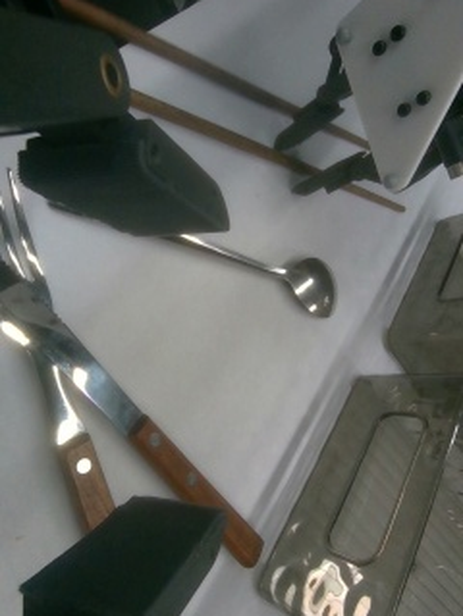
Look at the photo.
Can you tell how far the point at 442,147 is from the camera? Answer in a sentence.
The camera is 191mm from the point at 442,147.
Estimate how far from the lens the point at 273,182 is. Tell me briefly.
259mm from the camera.
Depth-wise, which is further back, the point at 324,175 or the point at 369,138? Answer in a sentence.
The point at 324,175 is more distant.
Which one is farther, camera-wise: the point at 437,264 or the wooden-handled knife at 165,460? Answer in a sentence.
It's the point at 437,264.
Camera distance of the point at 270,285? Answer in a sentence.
The point at 270,285 sits about 247mm away.
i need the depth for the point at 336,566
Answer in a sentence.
The point at 336,566 sits about 190mm away.
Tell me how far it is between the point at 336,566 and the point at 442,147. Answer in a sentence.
The distance is about 199mm.
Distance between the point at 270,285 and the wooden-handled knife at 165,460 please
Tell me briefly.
About 116mm.
